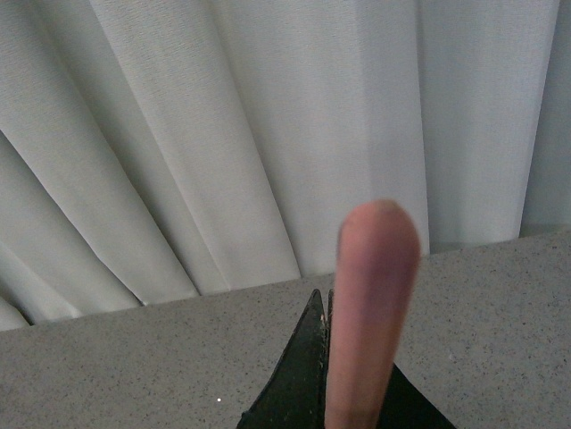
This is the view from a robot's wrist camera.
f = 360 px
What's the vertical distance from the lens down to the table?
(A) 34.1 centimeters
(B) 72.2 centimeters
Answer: A
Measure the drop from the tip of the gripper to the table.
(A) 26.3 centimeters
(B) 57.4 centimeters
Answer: A
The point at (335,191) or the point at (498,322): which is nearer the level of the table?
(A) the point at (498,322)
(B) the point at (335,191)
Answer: A
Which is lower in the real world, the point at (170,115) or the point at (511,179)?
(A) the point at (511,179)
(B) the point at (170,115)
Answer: A
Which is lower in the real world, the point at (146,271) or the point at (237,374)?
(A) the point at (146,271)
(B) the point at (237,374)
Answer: B
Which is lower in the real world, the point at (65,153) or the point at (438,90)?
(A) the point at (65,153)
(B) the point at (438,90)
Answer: B
